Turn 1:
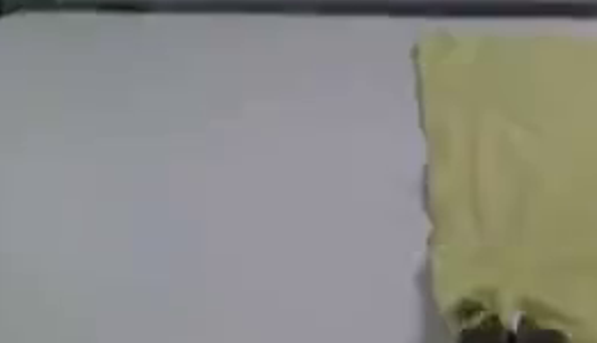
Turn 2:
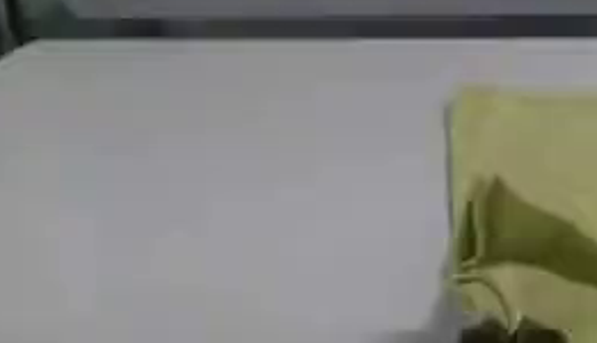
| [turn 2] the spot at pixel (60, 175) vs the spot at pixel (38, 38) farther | The spot at pixel (38, 38) |
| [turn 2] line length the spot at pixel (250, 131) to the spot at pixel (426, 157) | 11.1 cm |
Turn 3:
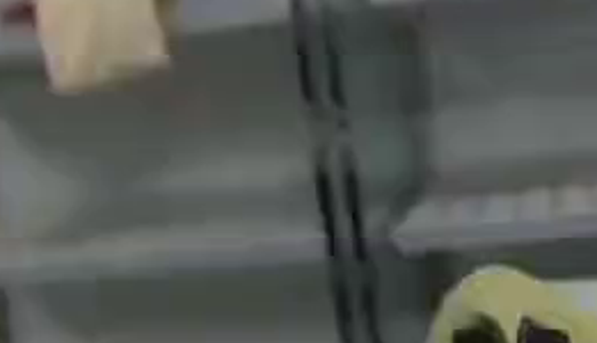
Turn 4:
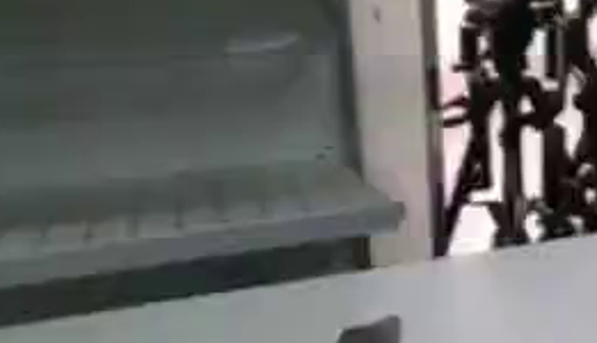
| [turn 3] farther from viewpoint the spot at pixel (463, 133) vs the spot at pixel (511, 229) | The spot at pixel (463, 133) |
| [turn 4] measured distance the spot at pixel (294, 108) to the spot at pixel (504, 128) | 38.7 cm |
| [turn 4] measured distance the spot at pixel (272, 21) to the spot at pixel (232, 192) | 33.8 cm |
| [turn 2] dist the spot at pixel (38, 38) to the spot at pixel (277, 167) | 70.4 cm |
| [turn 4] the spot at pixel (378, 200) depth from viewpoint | 111.2 cm |
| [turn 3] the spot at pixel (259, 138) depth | 155.5 cm |
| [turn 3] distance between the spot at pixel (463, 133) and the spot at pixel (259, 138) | 41.0 cm |
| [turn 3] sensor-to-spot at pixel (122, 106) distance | 163.8 cm |
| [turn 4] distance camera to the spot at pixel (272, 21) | 136.9 cm |
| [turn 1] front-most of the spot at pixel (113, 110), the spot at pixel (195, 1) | The spot at pixel (113, 110) |
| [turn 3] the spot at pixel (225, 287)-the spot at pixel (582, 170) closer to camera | The spot at pixel (582, 170) |
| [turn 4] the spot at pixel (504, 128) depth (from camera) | 122.5 cm |
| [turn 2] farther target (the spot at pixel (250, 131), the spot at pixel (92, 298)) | The spot at pixel (250, 131) |
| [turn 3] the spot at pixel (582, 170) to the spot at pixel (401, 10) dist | 43.2 cm |
